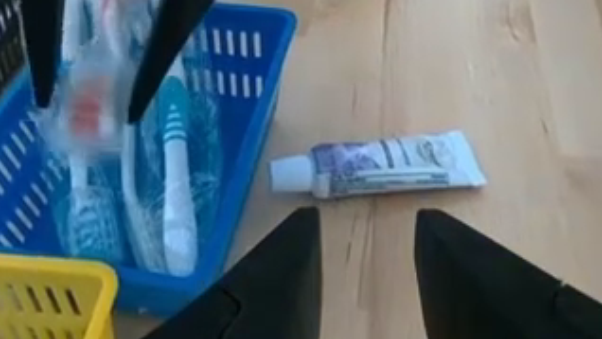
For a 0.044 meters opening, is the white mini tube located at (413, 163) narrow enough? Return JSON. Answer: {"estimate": true}
